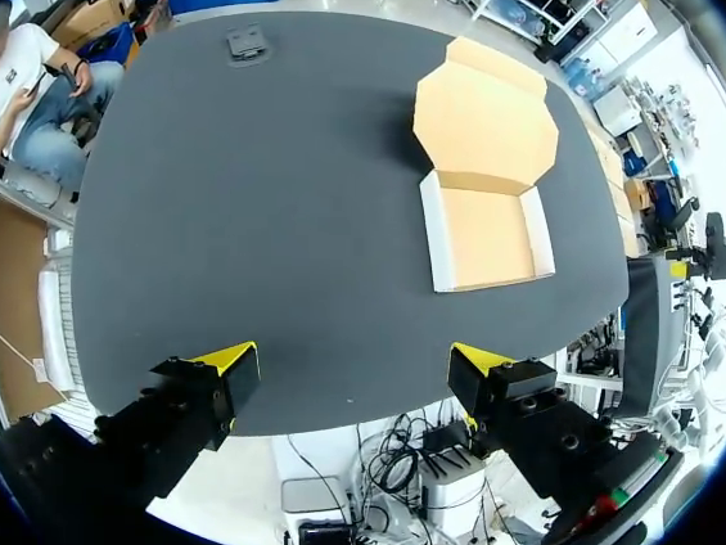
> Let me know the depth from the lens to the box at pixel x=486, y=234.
Its depth is about 35.3 cm.
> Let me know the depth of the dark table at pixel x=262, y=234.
Its depth is about 28.0 cm.
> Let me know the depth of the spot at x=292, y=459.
Its depth is about 82.4 cm.
